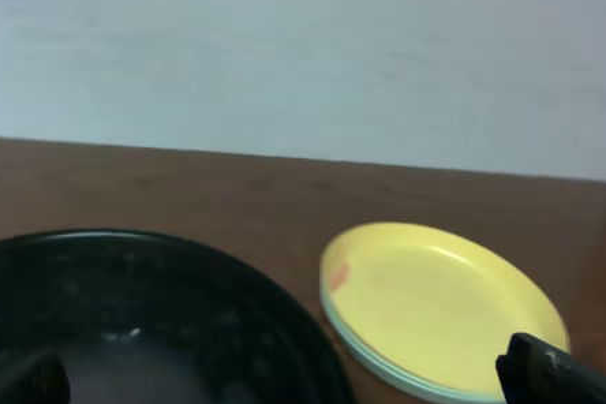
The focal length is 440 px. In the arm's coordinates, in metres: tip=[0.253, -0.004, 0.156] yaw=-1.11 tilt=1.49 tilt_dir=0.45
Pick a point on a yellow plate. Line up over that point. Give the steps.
Yellow plate: at (429, 300)
Going straight down, the gripper lands: below the image
Offset right in the image ~ 0.141 m
Offset up in the image ~ 0.219 m
Image right, in the arm's axes = (cos(yaw), sin(yaw)) = (cos(-1.11), sin(-1.11)) = (0.445, -0.896)
Image up, in the arm's axes = (-sin(yaw), cos(yaw)) = (0.896, 0.445)
Move = offset right * image right + offset up * image up = 0.141 * (0.445, -0.896) + 0.219 * (0.896, 0.445) = (0.259, -0.029) m
New position = tip + move = (0.253, -0.004) + (0.259, -0.029) = (0.512, -0.033) m
Length of the move = sqrt(0.259**2 + (-0.029)**2) = 0.261 m
Lined up to begin with (within 0.02 m)? 0.261 >= 0.02, so no
